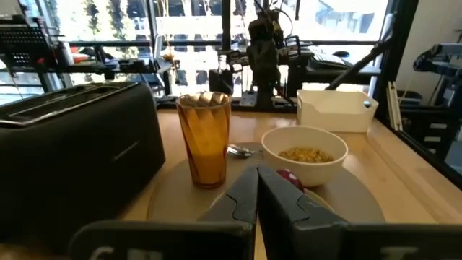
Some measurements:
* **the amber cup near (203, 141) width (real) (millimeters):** 71
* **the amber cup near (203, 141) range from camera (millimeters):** 376
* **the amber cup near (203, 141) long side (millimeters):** 166
